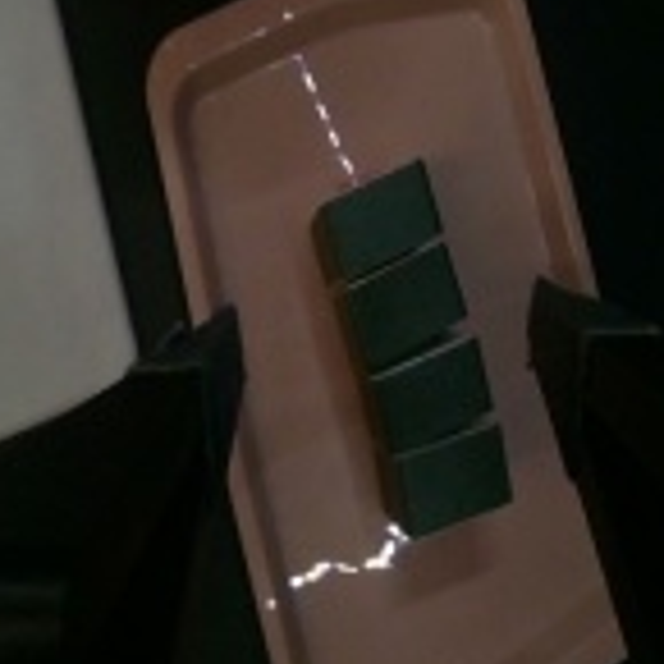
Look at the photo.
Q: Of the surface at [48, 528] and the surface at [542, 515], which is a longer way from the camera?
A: The surface at [542, 515]
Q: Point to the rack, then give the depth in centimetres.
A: Can't see any rack
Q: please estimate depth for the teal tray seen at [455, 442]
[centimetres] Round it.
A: Teal tray not visible
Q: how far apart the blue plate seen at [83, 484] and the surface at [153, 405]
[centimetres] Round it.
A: Not in view
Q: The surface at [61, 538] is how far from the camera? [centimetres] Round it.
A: Around 8 centimeters
